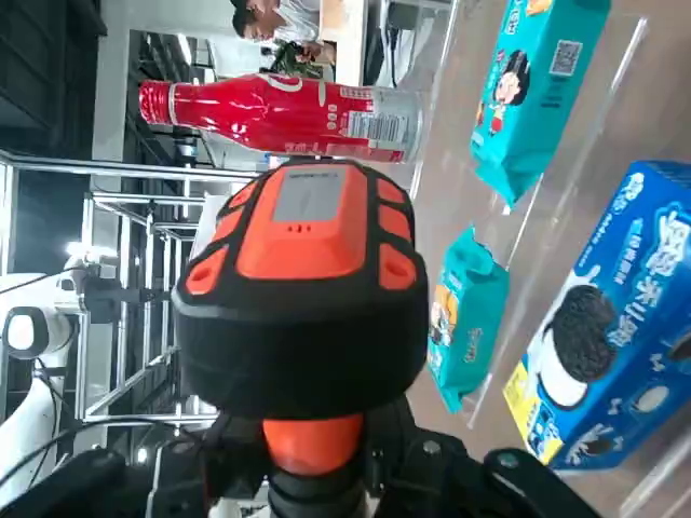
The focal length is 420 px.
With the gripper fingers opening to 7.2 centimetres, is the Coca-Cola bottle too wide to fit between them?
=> No
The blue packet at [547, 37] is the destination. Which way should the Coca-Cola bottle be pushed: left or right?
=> right
